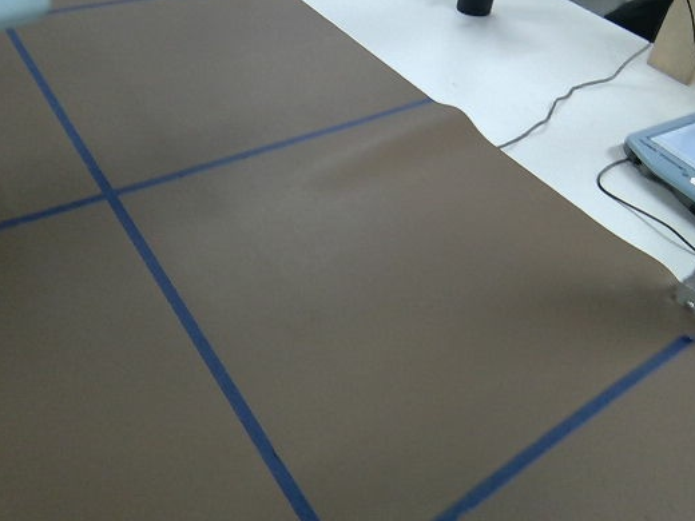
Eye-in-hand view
[INFO] depth to the surface at (492, 348): 49.4 centimetres.
[INFO] the surface at (22, 473) distance from the surface at (492, 348): 34.0 centimetres.
[INFO] nearer the camera, the surface at (201, 127) or the surface at (251, 321): The surface at (251, 321).
[INFO] which nearer the surface at (531, 269) or the surface at (433, 369): The surface at (433, 369).
[INFO] which nearer the surface at (22, 473) or the surface at (492, 286): The surface at (22, 473).
